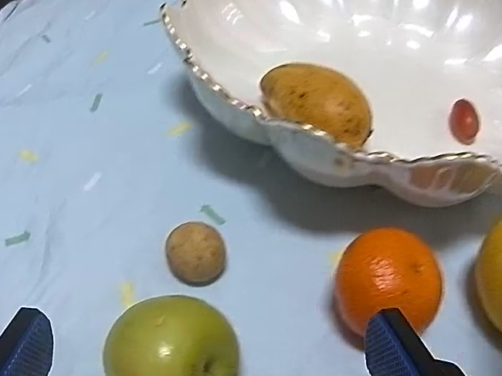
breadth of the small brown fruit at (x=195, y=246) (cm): 2.6
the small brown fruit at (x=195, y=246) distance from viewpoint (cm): 20.0
